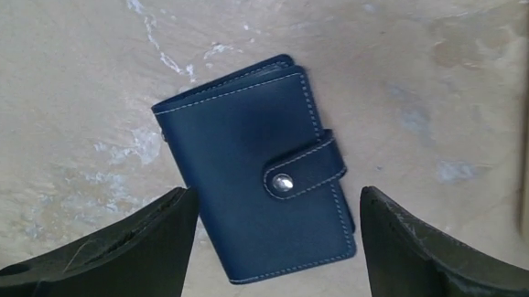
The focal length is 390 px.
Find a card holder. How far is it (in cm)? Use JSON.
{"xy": [253, 146], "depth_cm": 19.2}
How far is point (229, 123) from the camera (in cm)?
19.0
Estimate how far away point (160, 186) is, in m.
0.215
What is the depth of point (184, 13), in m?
0.189
